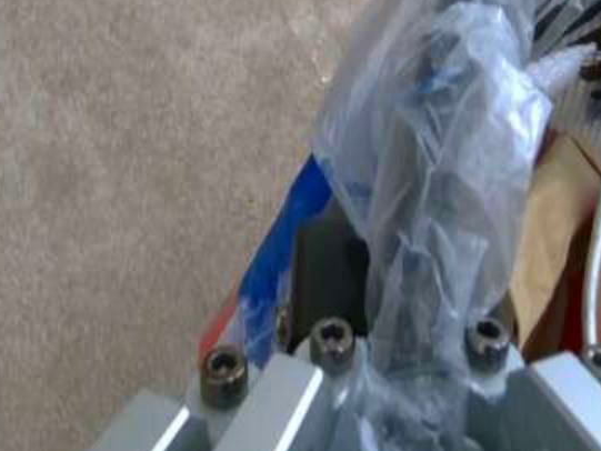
> Looking at this photo, would you say the point at (599, 176) is nearer to the camera than the point at (161, 122)? Reply YES or NO.
YES
> Looking at this photo, would you say the point at (159, 34) is nearer to the camera than the point at (356, 189)? Reply YES or NO.
NO
> Looking at this photo, would you say the point at (103, 334) is nearer to the camera than the point at (327, 230)? Reply YES or NO.
NO
